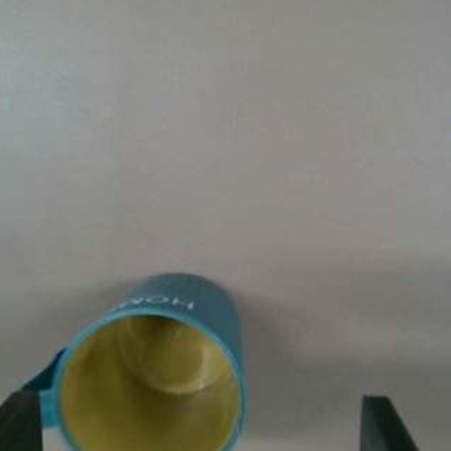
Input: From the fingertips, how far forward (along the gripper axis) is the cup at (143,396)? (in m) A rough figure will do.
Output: 0.15 m forward.
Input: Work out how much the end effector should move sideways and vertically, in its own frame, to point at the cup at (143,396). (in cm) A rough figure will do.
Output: Go 5 cm left and 7 cm down.
